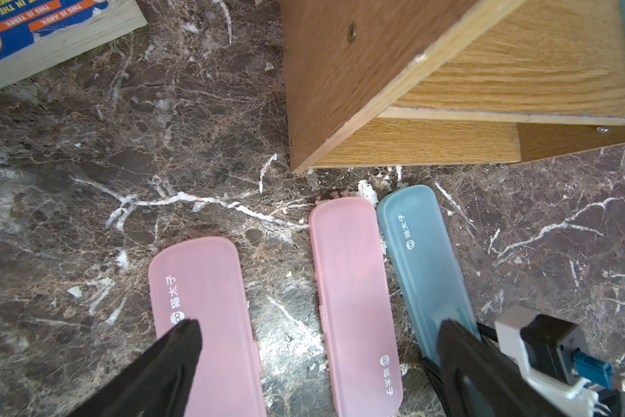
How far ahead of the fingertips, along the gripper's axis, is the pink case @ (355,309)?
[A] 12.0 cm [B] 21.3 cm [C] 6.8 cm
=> [A] 12.0 cm
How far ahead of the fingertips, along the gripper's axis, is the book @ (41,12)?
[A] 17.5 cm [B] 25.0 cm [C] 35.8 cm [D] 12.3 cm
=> [A] 17.5 cm
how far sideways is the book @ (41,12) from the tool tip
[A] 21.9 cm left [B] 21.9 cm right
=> [A] 21.9 cm left
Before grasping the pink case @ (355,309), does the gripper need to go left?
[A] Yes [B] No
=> [B] No
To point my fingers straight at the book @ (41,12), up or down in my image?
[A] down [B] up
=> [B] up
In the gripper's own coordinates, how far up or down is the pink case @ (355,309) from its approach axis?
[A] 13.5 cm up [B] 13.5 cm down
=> [B] 13.5 cm down
